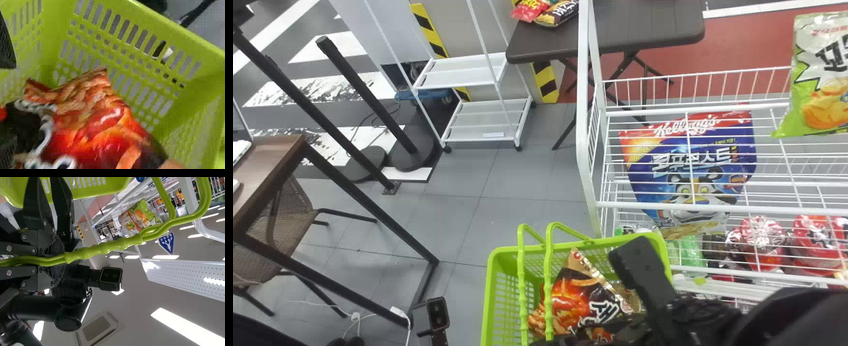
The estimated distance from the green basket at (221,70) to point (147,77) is 10.7 cm.
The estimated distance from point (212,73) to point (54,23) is 21.9 cm.
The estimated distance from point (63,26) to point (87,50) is 4.7 cm.
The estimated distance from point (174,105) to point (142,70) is 6.8 cm.
